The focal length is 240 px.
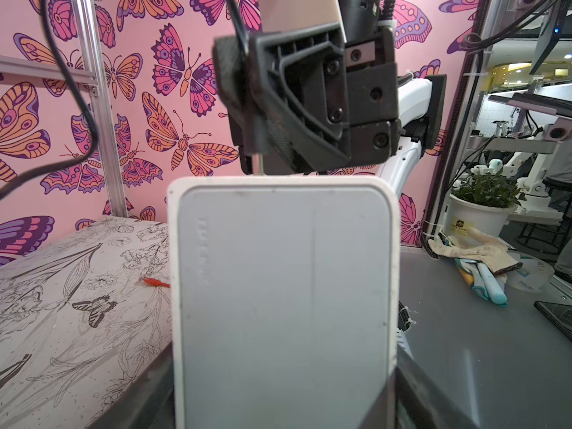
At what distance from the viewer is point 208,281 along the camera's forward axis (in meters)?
0.08

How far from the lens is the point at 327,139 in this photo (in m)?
0.12

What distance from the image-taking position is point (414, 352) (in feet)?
1.34

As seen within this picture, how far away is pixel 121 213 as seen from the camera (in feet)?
2.78

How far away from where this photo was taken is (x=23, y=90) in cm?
55.1

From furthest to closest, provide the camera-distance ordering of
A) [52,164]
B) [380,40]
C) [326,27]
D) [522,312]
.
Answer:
[52,164], [522,312], [380,40], [326,27]

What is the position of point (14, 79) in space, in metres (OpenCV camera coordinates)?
(-0.617, -0.288, 0.532)

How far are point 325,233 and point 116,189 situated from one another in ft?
3.12

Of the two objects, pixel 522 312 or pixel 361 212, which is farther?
pixel 522 312

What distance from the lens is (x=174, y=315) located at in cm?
7.9

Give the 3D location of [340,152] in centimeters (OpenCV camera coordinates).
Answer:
(2.7, -2.9, 12.1)

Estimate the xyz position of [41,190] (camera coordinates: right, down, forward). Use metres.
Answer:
(-0.629, -0.058, 0.611)

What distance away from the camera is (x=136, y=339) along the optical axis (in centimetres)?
39.6

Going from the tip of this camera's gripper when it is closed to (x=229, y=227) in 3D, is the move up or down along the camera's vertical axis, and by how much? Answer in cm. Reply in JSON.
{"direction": "up", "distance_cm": 4.5}

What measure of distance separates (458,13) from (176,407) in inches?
31.97

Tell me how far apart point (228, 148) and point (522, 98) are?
2.333 feet

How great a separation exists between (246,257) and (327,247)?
0.03 metres

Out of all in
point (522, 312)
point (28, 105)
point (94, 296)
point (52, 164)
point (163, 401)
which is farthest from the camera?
point (52, 164)

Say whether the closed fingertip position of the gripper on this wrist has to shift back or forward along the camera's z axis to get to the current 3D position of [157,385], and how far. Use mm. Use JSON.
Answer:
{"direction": "back", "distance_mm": 28}

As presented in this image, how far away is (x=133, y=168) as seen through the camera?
31.59 inches

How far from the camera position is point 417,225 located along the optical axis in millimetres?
728

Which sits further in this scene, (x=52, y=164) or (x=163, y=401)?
(x=52, y=164)

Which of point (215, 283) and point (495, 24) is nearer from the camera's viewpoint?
point (215, 283)

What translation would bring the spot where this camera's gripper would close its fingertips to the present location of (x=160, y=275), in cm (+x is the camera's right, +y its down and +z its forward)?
(-28.4, 7.9, 45.4)

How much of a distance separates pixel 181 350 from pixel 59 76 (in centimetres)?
84.0

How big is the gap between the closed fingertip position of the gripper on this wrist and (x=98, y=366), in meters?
0.41

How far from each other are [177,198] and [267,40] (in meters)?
0.05
